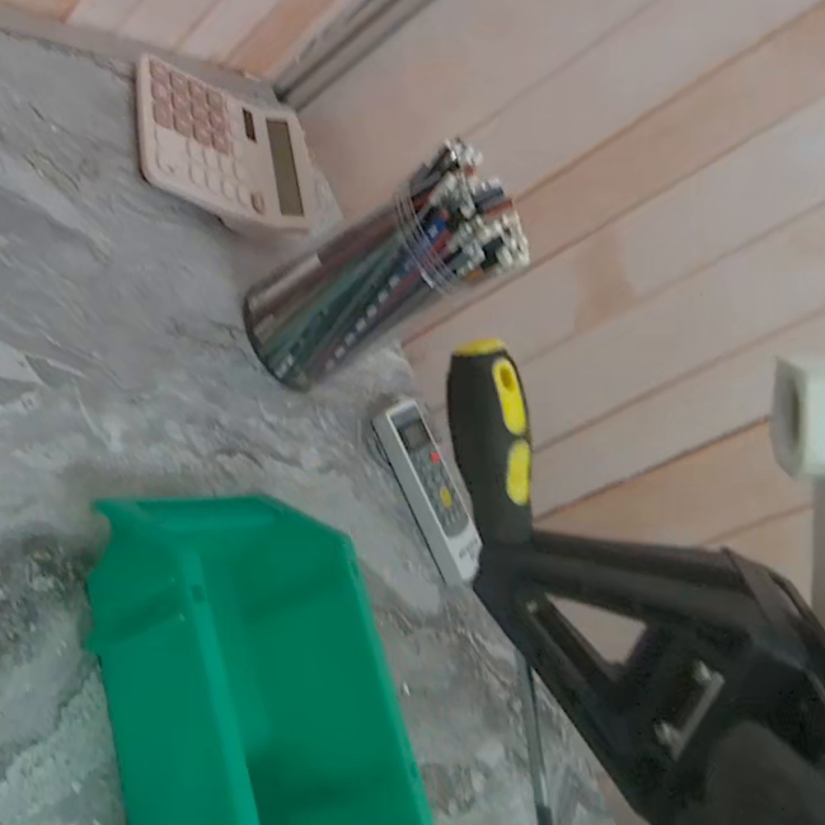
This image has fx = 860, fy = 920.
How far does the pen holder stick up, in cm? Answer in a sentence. In this pose, the height of the pen holder is 18.2 cm.
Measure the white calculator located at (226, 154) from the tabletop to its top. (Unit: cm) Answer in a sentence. In this pose, the height of the white calculator located at (226, 154) is 3.7 cm.
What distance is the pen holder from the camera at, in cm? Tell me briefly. The depth at the pen holder is 52.1 cm.
